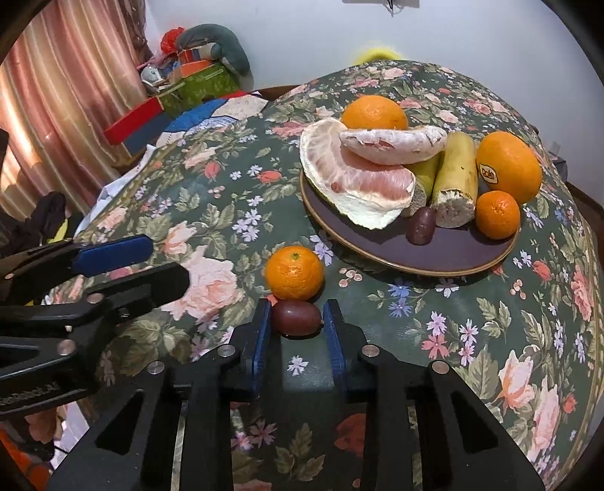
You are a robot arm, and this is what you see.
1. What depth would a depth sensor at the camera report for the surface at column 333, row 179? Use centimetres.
Approx. 15.6 centimeters.
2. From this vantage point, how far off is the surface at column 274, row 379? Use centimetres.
Approx. 10.7 centimeters.
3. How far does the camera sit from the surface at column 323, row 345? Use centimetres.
Approx. 11.7 centimeters.
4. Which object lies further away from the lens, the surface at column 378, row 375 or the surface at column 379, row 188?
The surface at column 379, row 188.
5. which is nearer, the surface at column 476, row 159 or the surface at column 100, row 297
The surface at column 100, row 297.
